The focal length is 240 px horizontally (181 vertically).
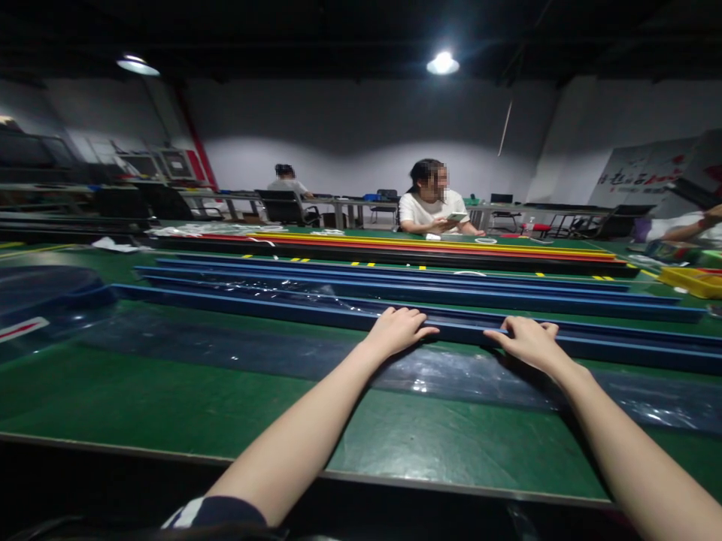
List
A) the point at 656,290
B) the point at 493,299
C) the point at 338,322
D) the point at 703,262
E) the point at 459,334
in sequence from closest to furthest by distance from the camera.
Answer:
the point at 459,334, the point at 338,322, the point at 493,299, the point at 656,290, the point at 703,262

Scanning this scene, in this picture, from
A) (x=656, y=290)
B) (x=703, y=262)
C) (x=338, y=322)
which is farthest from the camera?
(x=703, y=262)

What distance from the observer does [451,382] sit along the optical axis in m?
0.302

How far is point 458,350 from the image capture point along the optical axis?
36.6 centimetres

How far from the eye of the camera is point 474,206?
11.046 feet

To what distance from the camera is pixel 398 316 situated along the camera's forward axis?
381 mm

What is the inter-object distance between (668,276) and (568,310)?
19.42 inches

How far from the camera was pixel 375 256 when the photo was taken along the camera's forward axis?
859 mm

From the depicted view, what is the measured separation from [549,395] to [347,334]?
0.313m

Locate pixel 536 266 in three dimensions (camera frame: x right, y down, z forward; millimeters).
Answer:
(588, -20, 708)

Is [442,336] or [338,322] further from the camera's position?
[338,322]

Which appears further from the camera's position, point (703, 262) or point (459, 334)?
point (703, 262)

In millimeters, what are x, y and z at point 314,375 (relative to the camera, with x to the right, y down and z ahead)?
(-62, 197, 353)

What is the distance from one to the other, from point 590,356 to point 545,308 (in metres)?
0.157

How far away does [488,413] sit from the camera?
255 millimetres

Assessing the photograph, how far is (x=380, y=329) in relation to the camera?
0.352 meters

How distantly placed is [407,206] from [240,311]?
4.006 feet

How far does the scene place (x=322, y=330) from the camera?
441 mm

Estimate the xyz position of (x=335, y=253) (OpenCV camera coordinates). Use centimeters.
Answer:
(-8.4, -8.0, 89.6)

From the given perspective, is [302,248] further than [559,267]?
Yes

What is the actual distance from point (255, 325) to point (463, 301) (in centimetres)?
41.3

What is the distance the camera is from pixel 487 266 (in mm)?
730

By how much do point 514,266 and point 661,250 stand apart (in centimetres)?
69.9
